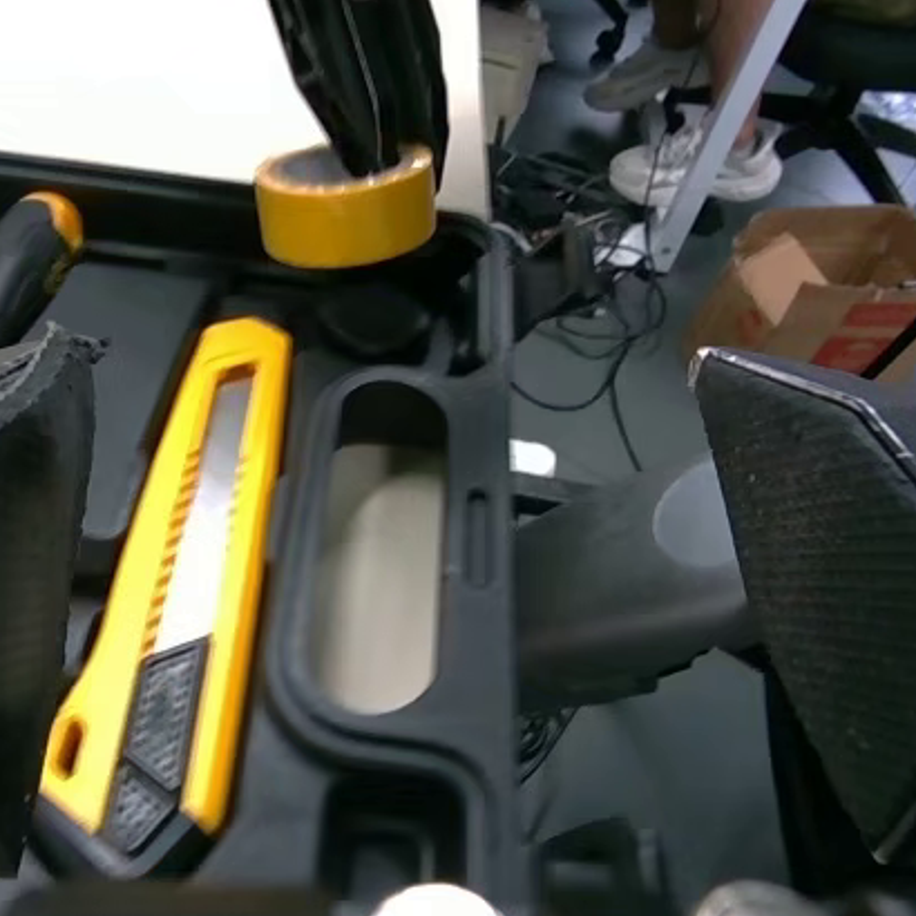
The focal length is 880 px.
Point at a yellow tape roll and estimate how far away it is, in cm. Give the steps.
Position in the image: (325, 217)
Edge pixels: (258, 206), (434, 206)
Size in pixels = 434 - 258 = 176 px
Physical size ~ 4.5 cm
Distance from the camera = focal length * physical size / size in pixels = 880 * 4.5 / 176 = 22.5 cm
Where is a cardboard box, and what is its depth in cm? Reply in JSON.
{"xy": [825, 313], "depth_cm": 100.5}
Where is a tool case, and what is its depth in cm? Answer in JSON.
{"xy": [354, 805], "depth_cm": 16.5}
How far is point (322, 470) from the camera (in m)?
0.197
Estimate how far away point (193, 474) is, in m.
0.202
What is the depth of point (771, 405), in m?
0.085
